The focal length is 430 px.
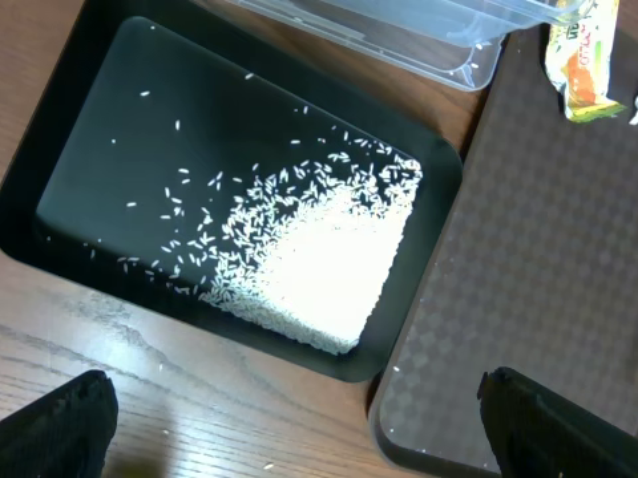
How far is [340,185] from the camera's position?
13.20 inches

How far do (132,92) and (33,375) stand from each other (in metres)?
0.208

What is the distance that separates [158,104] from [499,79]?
0.899 feet

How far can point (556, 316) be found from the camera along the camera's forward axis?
39.5cm

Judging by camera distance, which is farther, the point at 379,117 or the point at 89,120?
the point at 379,117

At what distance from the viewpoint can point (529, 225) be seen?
0.382 m

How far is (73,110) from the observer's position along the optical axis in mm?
281

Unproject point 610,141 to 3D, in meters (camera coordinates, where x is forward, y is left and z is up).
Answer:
(0.399, -0.262, 0.088)

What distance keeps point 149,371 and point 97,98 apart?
19.5 cm

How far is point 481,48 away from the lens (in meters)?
0.358

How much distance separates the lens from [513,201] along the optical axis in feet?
1.232

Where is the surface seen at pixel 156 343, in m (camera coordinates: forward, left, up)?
(0.307, 0.119, -0.076)

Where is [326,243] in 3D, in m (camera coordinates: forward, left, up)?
(0.335, -0.005, -0.004)

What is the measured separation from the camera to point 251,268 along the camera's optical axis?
1.053 feet

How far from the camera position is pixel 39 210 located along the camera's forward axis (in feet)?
0.920

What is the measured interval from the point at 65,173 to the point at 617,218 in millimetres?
462

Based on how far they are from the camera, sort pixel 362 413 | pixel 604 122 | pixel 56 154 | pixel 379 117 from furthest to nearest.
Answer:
pixel 604 122 > pixel 362 413 > pixel 379 117 > pixel 56 154

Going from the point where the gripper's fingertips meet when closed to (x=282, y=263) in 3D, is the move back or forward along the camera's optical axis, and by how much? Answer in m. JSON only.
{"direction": "forward", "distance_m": 0.232}

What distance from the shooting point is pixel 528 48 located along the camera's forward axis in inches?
14.66

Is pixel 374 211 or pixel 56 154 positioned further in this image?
pixel 374 211

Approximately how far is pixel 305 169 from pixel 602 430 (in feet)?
0.911

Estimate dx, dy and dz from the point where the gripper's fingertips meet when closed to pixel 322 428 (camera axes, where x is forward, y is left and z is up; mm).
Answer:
(251, -8, -118)

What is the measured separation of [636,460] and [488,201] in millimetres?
331

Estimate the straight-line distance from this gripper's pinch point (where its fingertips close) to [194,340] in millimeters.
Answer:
239

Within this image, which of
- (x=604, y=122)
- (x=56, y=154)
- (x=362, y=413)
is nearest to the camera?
(x=56, y=154)

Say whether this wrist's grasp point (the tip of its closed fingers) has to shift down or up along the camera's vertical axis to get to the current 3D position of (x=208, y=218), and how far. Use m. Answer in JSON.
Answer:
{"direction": "up", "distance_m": 0.049}

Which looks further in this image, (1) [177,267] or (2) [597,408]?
(2) [597,408]
